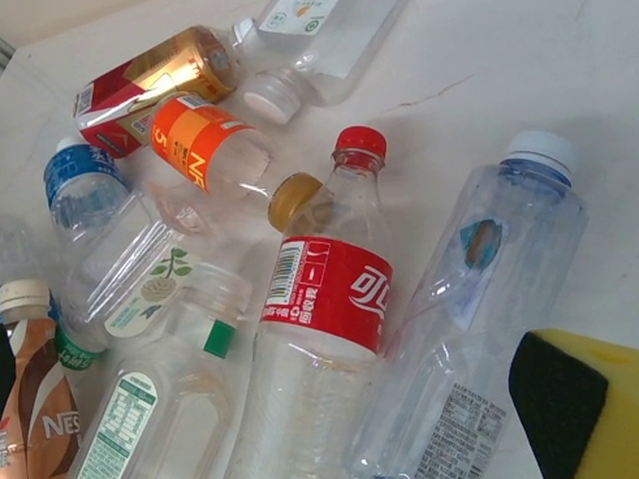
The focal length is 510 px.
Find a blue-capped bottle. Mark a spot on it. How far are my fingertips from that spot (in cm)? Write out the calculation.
Where the fingertips would meet: pixel (261, 352), depth ≈ 9.4 cm
Blue-capped bottle: pixel (87, 189), depth ≈ 40.9 cm
Forward = object depth − fingertip depth = 40.9 − 9.4 = 31.5 cm
Right of the fingertips ≈ -13.4 cm
Down from the fingertips ≈ -1.7 cm
Total distance = √(forward² + right² + down²) = √(31.5² + (-13.4)² + (-1.7)²) = 34.3 cm
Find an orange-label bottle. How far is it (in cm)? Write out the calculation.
Position in the image: (191, 126)
Edges: (172, 164), (213, 106)
Apparent size = √((213 − 172)² + (164 − 106)²) = 71 px
Real size ≈ 5.2 cm
Distance from the camera = focal length × real size / apparent size = 510 × 5.2 / 71 = 37.4 cm
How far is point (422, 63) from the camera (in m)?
0.361
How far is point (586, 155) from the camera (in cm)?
26.9
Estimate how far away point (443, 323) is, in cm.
21.9
